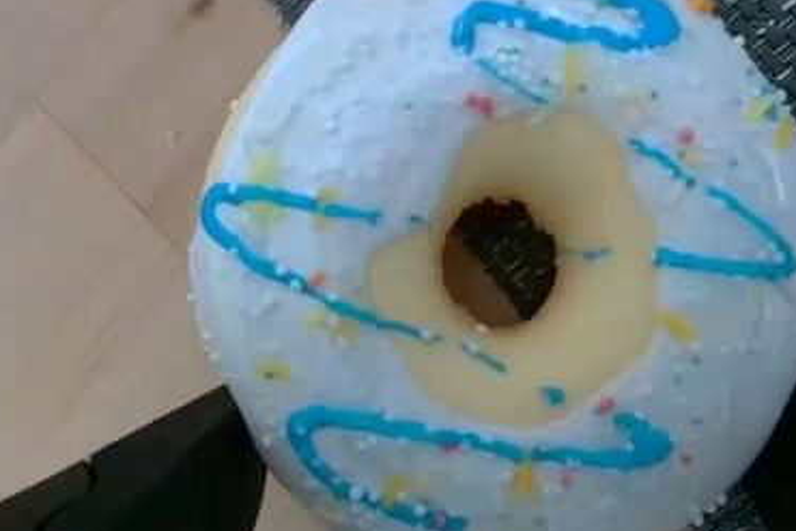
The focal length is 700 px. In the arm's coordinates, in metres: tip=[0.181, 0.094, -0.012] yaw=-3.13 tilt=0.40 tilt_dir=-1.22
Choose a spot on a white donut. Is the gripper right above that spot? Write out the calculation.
White donut: at (517, 261)
Spot straight below the gripper: (498, 389)
Offset right in the picture ~ 0.002 m
Offset up in the picture ~ 0.020 m
Picture right, in the arm's axes = (cos(yaw), sin(yaw)) = (cos(-3.13), sin(-3.13)) = (-1.000, -0.012)
Picture up, in the arm's axes = (-sin(yaw), cos(yaw)) = (0.012, -1.000)
Move = offset right * picture right + offset up * picture up = 0.002 * (-1.000, -0.012) + 0.020 * (0.012, -1.000) = (-0.002, -0.020) m
New position = tip + move = (0.181, 0.094) + (-0.002, -0.020) = (0.179, 0.074) m
Length of the move = sqrt((-0.002)**2 + (-0.020)**2) = 0.02010 m
Lined up (within 0.02 m)? 0.02010 >= 0.02, so no
